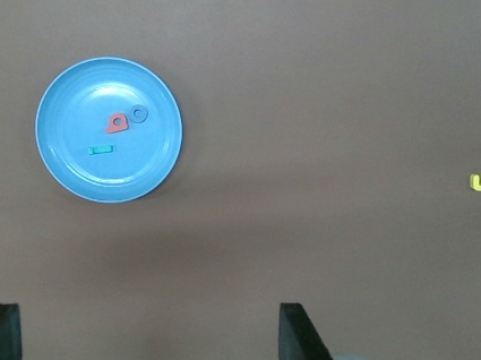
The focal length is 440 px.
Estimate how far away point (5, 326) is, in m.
0.136
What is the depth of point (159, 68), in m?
0.604
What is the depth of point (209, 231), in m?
0.635
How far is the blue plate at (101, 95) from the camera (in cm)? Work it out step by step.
Real span ~ 19.7 cm
Edges: (35, 130), (181, 130)
Span in pixels = 181 - 35 = 146 px
Distance from the camera = focal length * real span / span in pixels = 440 * 19.7 / 146 = 59.4 cm
